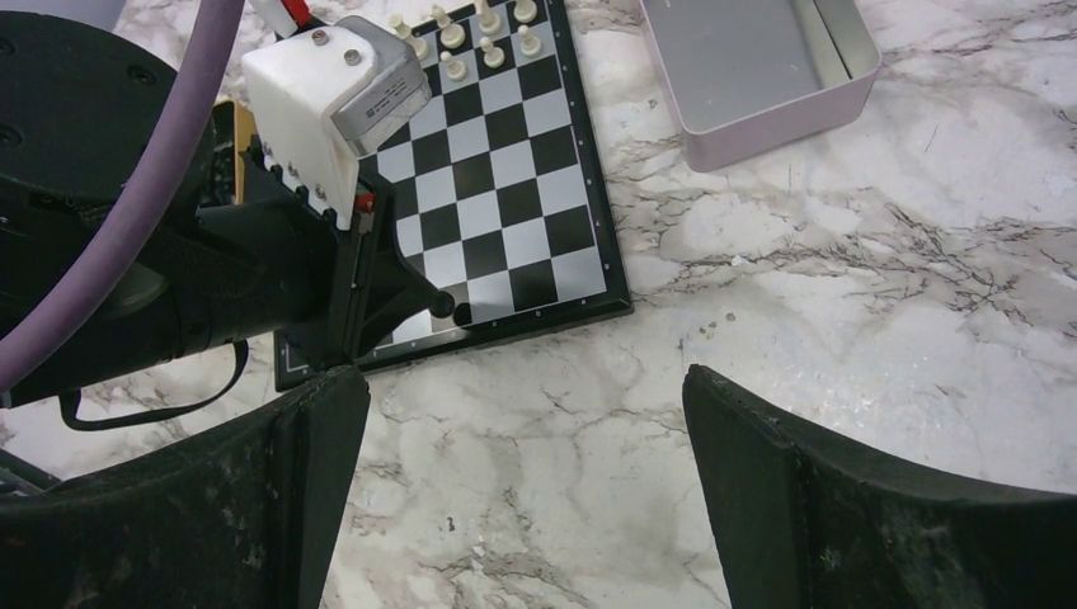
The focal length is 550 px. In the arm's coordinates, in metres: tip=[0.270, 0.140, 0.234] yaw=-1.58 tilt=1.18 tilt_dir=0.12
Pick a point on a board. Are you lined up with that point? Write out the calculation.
Board: at (492, 168)
Going straight down, the gripper lands at: (640, 432)
Offset right in the picture ≈ -0.094 m
Offset up in the picture ≈ 0.192 m
Picture right, in the arm's axes = (cos(yaw), sin(yaw)) = (cos(-1.58), sin(-1.58)) = (-0.009, -1.000)
Picture up, in the arm's axes = (-sin(yaw), cos(yaw)) = (1.000, -0.009)
Move = offset right × picture right + offset up × picture up = -0.094 × (-0.009, -1.000) + 0.192 × (1.000, -0.009) = (0.193, 0.092) m
Goal = tip + move = (0.270, 0.140) + (0.193, 0.092) = (0.463, 0.232) m
Length of the move = √(0.193² + 0.092²) = 0.214 m
Lined up (within 0.02 m)? 0.214 ≥ 0.02, so no
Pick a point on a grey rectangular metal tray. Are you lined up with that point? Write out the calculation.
Grey rectangular metal tray: at (769, 62)
Going straight down, the gripper lands at: (640, 432)
Offset right in the picture ≈ 0.106 m
Offset up in the picture ≈ 0.244 m
Picture right, in the arm's axes = (cos(yaw), sin(yaw)) = (cos(-1.58), sin(-1.58)) = (-0.009, -1.000)
Picture up, in the arm's axes = (-sin(yaw), cos(yaw)) = (1.000, -0.009)
Move = offset right × picture right + offset up × picture up = 0.106 × (-0.009, -1.000) + 0.244 × (1.000, -0.009) = (0.243, -0.108) m
Goal = tip + move = (0.270, 0.140) + (0.243, -0.108) = (0.513, 0.032) m
Length of the move = √(0.243² + (-0.108)²) = 0.266 m
Lined up (within 0.02 m)? 0.266 ≥ 0.02, so no
